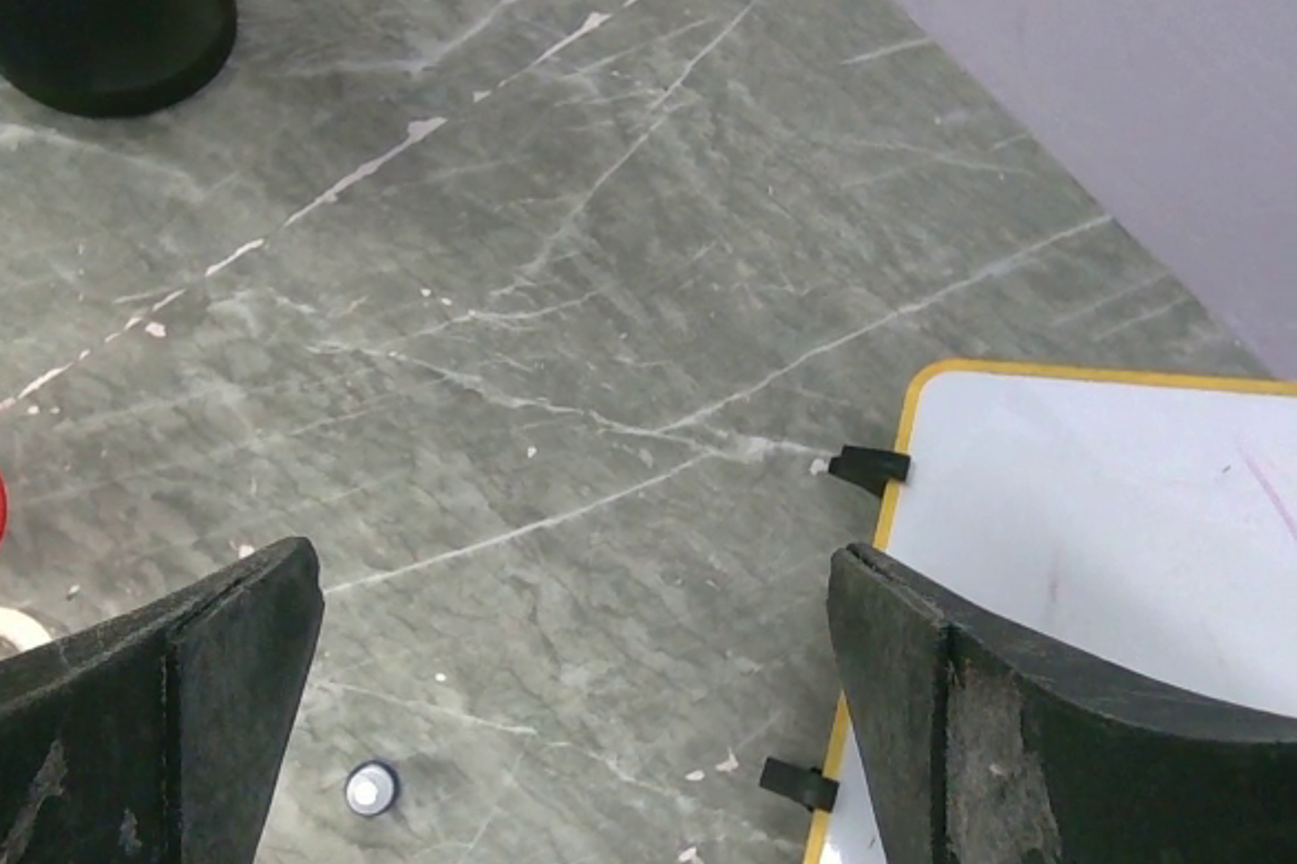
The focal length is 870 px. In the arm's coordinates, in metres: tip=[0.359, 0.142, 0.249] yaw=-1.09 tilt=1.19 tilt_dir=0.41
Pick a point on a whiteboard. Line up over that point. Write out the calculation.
Whiteboard: at (1112, 509)
Where the gripper would land: (507, 652)
Offset right in the picture ≈ 0.245 m
Offset up in the picture ≈ 0.056 m
Picture right, in the arm's axes = (cos(yaw), sin(yaw)) = (cos(-1.09), sin(-1.09)) = (0.462, -0.887)
Picture up, in the arm's axes = (-sin(yaw), cos(yaw)) = (0.887, 0.462)
Move = offset right × picture right + offset up × picture up = 0.245 × (0.462, -0.887) + 0.056 × (0.887, 0.462) = (0.163, -0.191) m
Target = tip + move = (0.359, 0.142) + (0.163, -0.191) = (0.522, -0.049) m
Distance to move = √(0.163² + (-0.191)²) = 0.251 m
Lined up to begin with (within 0.02 m)? 0.251 ≥ 0.02, so no
